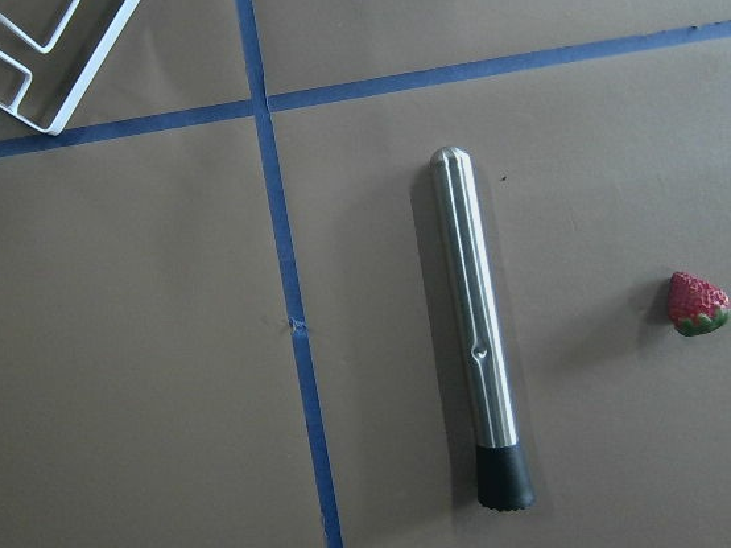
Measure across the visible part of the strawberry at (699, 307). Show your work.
Actual size ≈ 3.1 cm
Edge pixels: (699, 279), (699, 333)
Size in pixels = 333 − 279 = 54 px
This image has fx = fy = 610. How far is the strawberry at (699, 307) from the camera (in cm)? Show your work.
Distance = focal length × actual size / size in pixels = 610 × 3.1 / 54 = 35.0 cm
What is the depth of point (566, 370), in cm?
36.7
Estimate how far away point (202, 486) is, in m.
0.36
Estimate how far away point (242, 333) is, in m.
0.36
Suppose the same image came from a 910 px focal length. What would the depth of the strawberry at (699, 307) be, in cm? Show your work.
Distance = focal length × actual size / size in pixels = 910 × 3.1 / 54 = 52.2 cm
